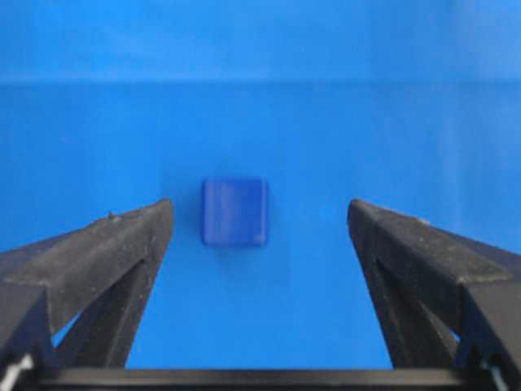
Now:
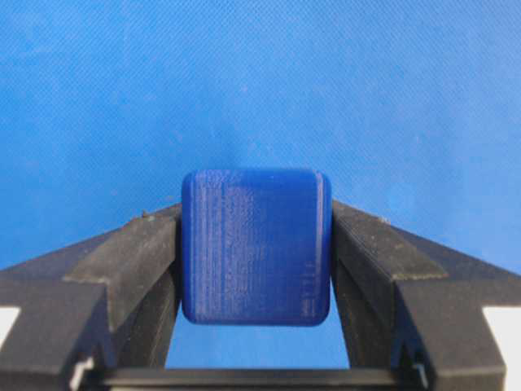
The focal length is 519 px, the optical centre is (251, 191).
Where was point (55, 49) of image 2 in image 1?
[115, 129]
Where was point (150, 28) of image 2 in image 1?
[172, 116]
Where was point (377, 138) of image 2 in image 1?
[312, 178]
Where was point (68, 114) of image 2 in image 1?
[123, 168]
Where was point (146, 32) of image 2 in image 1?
[170, 118]
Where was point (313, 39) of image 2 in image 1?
[271, 120]
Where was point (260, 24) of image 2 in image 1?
[239, 111]
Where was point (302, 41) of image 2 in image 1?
[264, 121]
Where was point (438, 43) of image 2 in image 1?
[346, 120]
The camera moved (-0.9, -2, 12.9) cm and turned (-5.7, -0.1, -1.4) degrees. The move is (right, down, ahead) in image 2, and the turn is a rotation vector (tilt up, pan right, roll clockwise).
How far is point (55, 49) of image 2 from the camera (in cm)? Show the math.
Same point in image 1: (115, 129)
Lens distortion: small
With the camera's turn undone = (115, 129) rotated by (5.7, 0.1, 1.4) degrees = (116, 72)
Disparity in x = 116 − 55 = 61 px
Pixels from centre = 116 − 251 = -135 px
Depth = (focal length × move right − pixels from centre × move ahead) ÷ disparity = (519 × (-0.9) − (-135) × 12.9) ÷ 61 = (-467.1 − (-1741.5)) ÷ 61 = 1274.4 ÷ 61 = 20.9 cm
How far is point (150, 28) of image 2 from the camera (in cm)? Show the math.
Same point in image 1: (172, 116)
Lens distortion: small
With the camera's turn undone = (172, 116) rotated by (5.7, 0.1, 1.4) degrees = (174, 60)
Disparity in y = 60 − 28 = 32 px
Pixels from centre = 60 − 191 = -131 px
Depth = (focal length × move down − pixels from centre × move ahead) ÷ disparity = (519 × (-2) − (-131) × 12.9) ÷ 32 = (-1038 − (-1689.9)) ÷ 32 = 651.9 ÷ 32 = 20.4 cm
